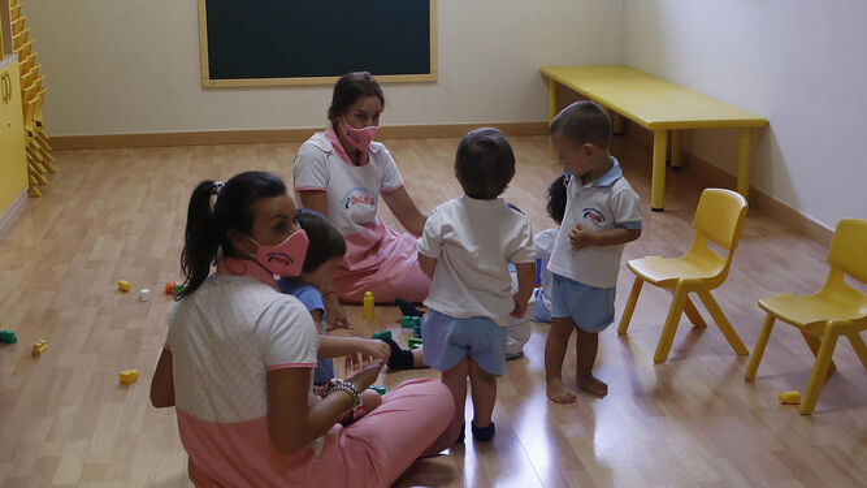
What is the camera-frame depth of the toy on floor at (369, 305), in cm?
381.8
